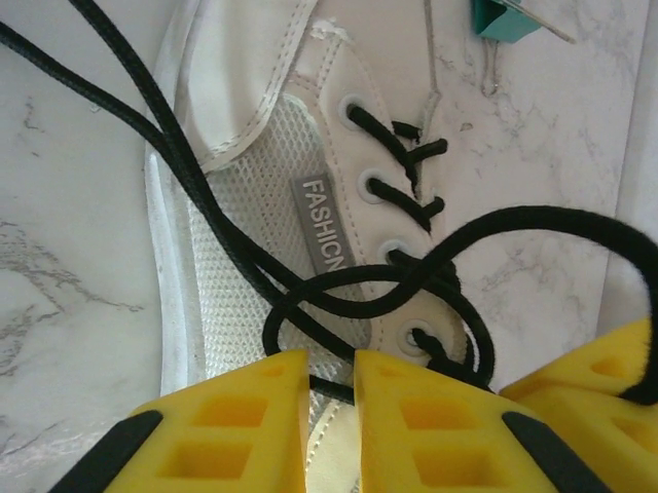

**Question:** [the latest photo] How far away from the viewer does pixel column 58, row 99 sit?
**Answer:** Pixel column 58, row 99 sits about 10.3 centimeters away.

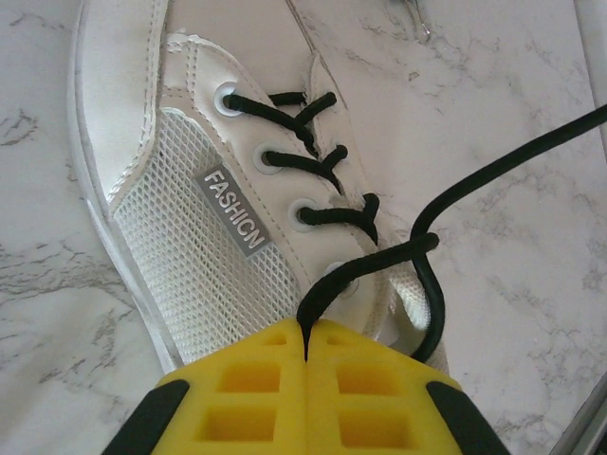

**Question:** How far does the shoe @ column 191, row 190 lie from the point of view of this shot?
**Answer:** Close to 10.0 centimeters.

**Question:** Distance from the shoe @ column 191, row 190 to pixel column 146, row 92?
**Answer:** Just about 2.9 centimeters.

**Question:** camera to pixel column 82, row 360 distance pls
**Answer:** I'd estimate 12.0 centimeters.

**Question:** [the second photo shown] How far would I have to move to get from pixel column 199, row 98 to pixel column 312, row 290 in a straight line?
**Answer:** 6.2 centimeters

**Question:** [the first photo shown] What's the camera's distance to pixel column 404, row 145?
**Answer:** That's 11.5 centimeters.

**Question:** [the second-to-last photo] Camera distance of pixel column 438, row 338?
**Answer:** I'd say 9.9 centimeters.

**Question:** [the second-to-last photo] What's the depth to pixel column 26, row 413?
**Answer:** About 10.7 centimeters from the camera.

